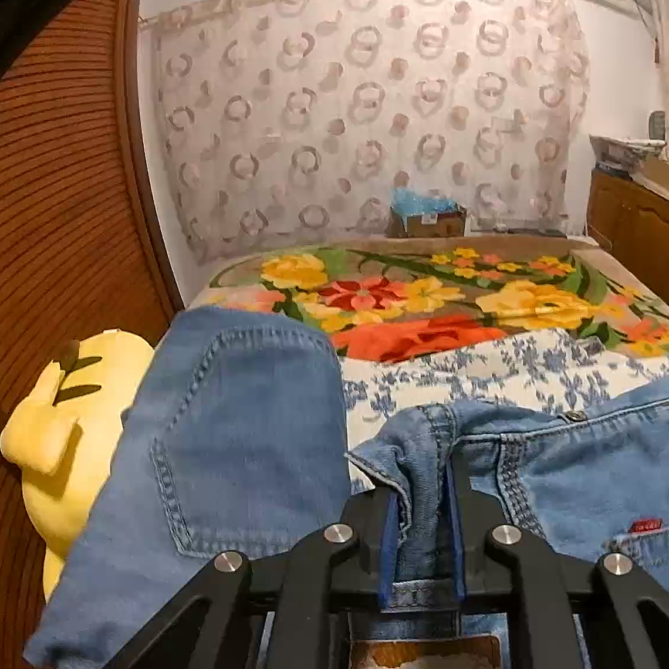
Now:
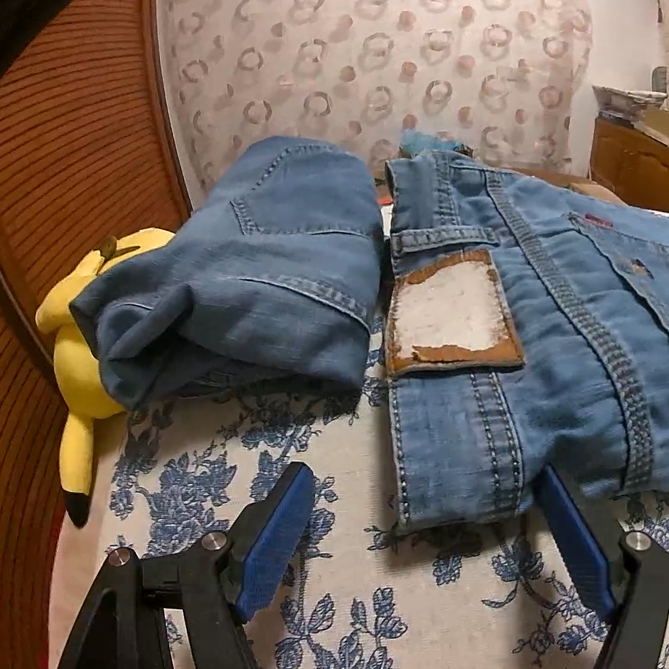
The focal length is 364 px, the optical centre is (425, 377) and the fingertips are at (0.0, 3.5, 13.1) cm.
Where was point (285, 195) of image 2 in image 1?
[217, 450]
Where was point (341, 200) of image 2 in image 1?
[288, 476]
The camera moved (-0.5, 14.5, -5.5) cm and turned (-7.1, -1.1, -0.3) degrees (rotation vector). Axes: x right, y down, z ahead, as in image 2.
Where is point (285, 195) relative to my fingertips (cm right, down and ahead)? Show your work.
In image 1: (217, 450)
Lens distortion: too large to triangulate
Estimated depth ≈ 23.2 cm
Right of the camera ≈ -10.5 cm
Down from the camera ≈ -13.6 cm
Offset = (right, down, depth) − fingertips = (-10.5, -13.6, 23.2) − (0.0, 3.5, 13.1) = (-10.5, -17.1, 10.1) cm
Would the fingertips close on that exact spot? no
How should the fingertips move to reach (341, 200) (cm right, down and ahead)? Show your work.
In image 1: (288, 476)
Lens distortion: too large to triangulate
Estimated depth ≈ 23.3 cm
Right of the camera ≈ -6.1 cm
Down from the camera ≈ -12.7 cm
Offset = (right, down, depth) − fingertips = (-6.1, -12.7, 23.3) − (0.0, 3.5, 13.1) = (-6.1, -16.2, 10.2) cm
Would the fingertips close on that exact spot? no
